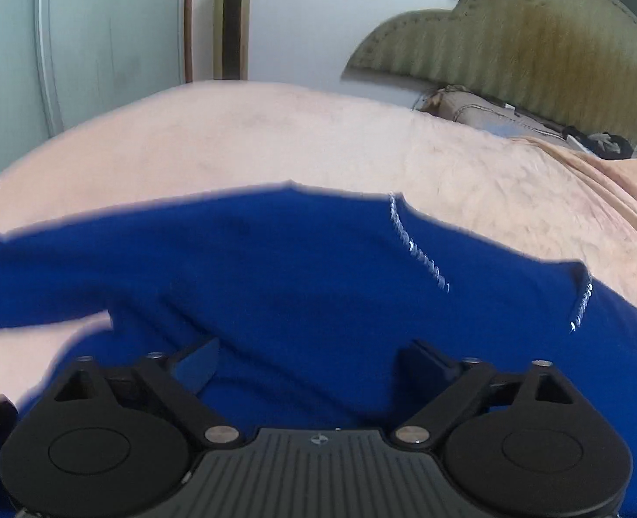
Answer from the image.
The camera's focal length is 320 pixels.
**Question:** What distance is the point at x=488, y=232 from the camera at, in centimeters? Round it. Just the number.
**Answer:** 28

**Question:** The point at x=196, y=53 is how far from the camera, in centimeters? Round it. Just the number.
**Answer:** 124

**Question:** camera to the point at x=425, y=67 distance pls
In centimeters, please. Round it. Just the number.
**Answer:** 112

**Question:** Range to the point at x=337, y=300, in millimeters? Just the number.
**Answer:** 160

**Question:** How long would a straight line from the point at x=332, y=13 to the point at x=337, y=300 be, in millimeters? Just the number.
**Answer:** 1372

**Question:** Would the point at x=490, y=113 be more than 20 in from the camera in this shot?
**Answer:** Yes.

